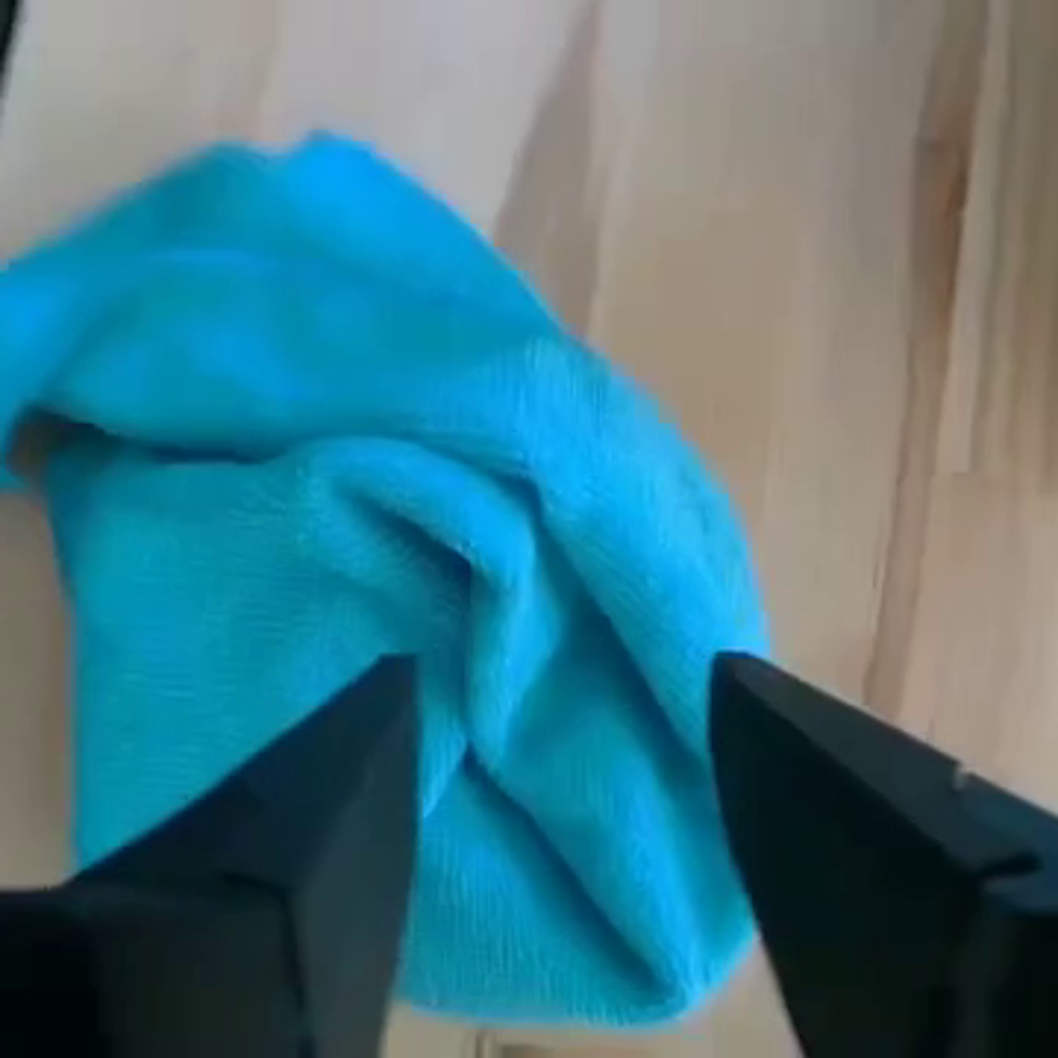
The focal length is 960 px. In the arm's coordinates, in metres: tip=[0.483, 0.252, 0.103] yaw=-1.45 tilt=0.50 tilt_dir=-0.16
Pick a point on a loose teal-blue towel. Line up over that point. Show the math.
Loose teal-blue towel: pixel (383, 589)
Going straight down, the gripper lands at: (495, 674)
Error right in the picture ≈ -0.020 m
Error up in the picture ≈ 0.015 m
Picture right, in the arm's axes = (cos(yaw), sin(yaw)) = (cos(-1.45), sin(-1.45)) = (0.121, -0.993)
Picture up, in the arm's axes = (-sin(yaw), cos(yaw)) = (0.993, 0.121)
Move = error right × picture right + error up × picture up = -0.020 × (0.121, -0.993) + 0.015 × (0.993, 0.121) = (0.012, 0.022) m
Target = tip + move = (0.483, 0.252) + (0.012, 0.022) = (0.495, 0.274) m
Distance to move = √(0.012² + 0.022²) = 0.025 m
Lined up to begin with (within 0.02 m)? 0.025 ≥ 0.02, so no
